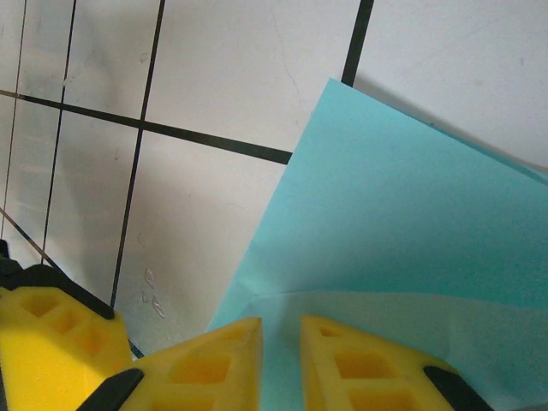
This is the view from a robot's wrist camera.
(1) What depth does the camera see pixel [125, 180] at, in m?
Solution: 0.162m.
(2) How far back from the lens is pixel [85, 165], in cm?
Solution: 19.1cm.
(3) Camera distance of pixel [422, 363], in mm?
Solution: 64mm.
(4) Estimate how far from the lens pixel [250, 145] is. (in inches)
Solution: 4.4in.
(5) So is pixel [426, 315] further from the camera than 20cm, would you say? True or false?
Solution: False.
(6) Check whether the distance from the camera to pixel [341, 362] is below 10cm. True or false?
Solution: True.
